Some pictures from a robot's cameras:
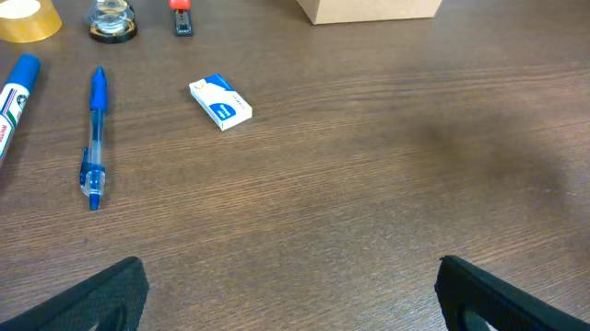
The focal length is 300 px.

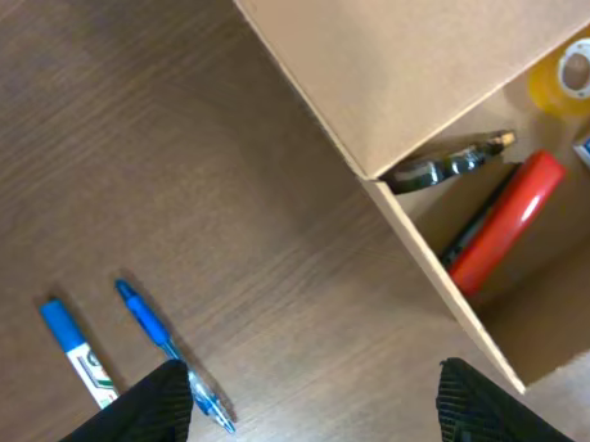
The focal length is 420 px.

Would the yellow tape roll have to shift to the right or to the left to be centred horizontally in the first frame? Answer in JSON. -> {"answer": "right"}
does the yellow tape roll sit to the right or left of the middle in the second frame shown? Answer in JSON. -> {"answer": "right"}
